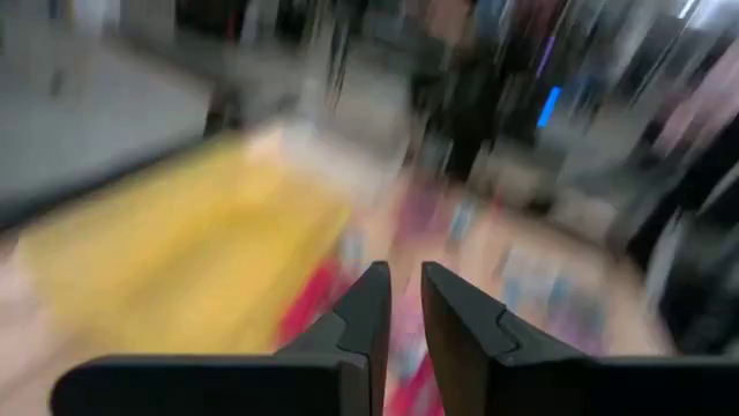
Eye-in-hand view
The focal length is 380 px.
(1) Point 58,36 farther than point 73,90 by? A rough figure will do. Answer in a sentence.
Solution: It's 0.5 meters farther away.
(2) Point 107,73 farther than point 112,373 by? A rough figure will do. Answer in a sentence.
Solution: It's 2.3 meters farther away.
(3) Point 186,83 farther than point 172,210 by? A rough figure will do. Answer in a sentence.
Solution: It's 2.1 meters farther away.
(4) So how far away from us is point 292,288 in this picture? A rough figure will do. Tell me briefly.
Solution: Looks like 0.4 meters.
